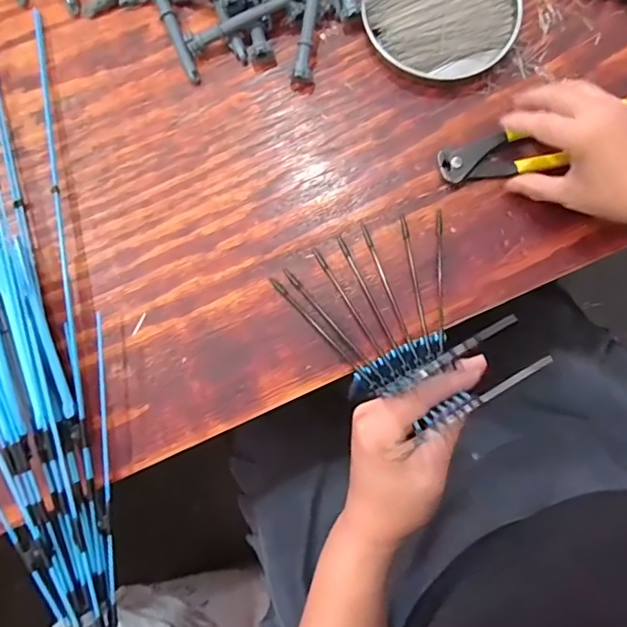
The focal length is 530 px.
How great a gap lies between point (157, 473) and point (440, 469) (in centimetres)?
94.2

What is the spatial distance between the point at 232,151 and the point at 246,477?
0.36 meters

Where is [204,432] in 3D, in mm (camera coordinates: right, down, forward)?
(-80, 86, 417)

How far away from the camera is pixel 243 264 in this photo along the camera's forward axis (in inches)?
16.94

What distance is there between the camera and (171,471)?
117.3 centimetres

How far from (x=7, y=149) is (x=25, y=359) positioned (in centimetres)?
18.9

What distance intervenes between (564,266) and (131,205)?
0.35 m

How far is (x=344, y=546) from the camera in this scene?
0.35 m

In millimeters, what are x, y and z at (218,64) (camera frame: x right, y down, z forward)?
(-83, -220, 449)

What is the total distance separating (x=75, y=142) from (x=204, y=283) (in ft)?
0.56

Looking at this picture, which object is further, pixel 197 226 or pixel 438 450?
pixel 197 226

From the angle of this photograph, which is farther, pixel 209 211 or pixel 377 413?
pixel 209 211

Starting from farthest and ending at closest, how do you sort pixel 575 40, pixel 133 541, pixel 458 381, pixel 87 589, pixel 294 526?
pixel 133 541 > pixel 294 526 > pixel 575 40 > pixel 87 589 > pixel 458 381

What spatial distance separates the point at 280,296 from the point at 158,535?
892 millimetres

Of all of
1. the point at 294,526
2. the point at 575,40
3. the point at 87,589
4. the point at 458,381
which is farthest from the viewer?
the point at 294,526

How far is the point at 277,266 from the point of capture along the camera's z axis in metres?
0.43

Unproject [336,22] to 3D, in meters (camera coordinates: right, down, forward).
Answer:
(0.021, -0.258, 0.441)

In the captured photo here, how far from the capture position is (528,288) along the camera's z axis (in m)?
0.41

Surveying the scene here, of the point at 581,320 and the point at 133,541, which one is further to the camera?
the point at 133,541

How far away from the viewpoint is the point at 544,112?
1.186 ft

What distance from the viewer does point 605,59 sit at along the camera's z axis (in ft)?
1.39

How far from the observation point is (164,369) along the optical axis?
42.7cm

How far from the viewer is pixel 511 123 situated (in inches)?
15.16
